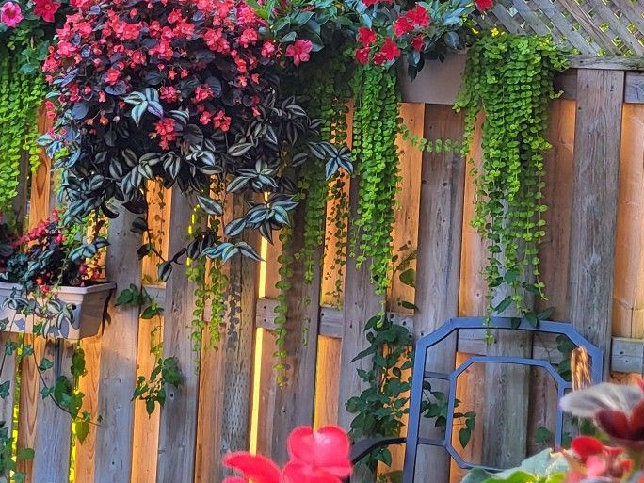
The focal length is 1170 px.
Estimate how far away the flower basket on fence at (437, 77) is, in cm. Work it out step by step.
Edges: (400, 77), (463, 77)
Real size ≈ 16.0 cm
Size in pixels = 463 − 400 = 63 px
Distance = focal length × real size / size in pixels = 1170 × 16.0 / 63 = 297.1 cm
